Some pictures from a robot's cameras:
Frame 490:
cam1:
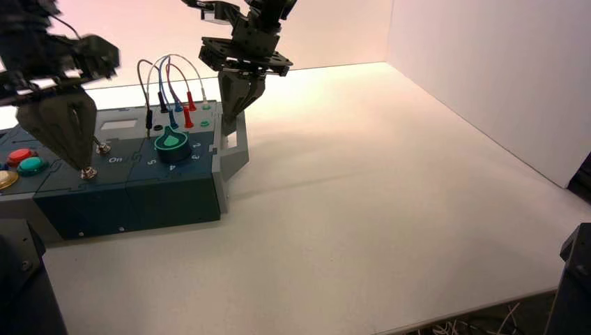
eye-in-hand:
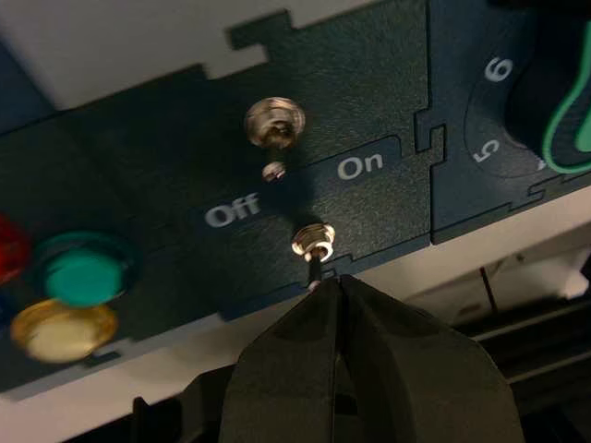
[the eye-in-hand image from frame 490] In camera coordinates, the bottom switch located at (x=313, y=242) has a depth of 0.151 m.
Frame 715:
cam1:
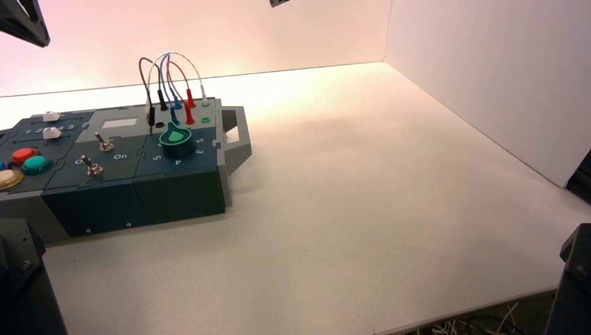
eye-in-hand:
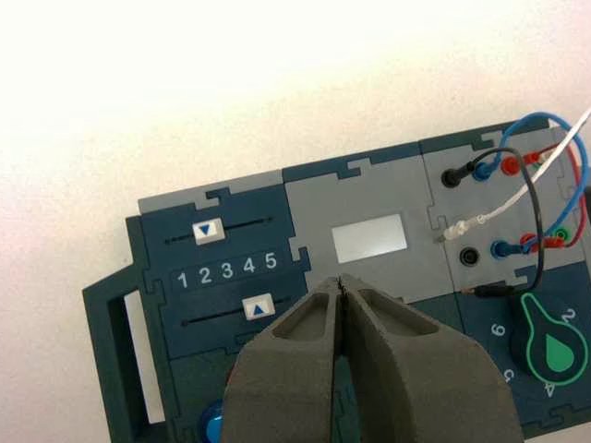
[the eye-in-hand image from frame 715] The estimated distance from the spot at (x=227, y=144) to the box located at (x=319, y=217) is 0.142 m.
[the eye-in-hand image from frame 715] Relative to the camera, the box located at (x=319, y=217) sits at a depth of 0.281 m.
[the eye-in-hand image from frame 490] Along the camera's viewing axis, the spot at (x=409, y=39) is 0.114 m out.
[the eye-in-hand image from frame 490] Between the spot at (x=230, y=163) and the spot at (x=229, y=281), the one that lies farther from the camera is the spot at (x=229, y=281).
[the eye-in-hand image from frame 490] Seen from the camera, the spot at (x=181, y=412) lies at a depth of 0.211 m.
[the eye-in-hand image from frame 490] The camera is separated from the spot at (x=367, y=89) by 0.121 m.
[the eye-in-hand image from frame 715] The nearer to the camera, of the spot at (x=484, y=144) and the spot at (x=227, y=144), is the spot at (x=484, y=144).
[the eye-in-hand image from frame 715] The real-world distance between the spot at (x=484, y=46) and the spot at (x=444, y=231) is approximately 0.227 m.
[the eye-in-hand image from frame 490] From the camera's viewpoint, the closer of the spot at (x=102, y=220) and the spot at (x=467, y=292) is the spot at (x=102, y=220).
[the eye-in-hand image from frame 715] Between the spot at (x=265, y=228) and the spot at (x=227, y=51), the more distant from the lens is the spot at (x=227, y=51).
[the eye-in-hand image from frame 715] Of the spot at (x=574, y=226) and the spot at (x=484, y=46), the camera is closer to the spot at (x=574, y=226).
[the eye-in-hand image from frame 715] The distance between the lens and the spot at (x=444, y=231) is 0.280 m.
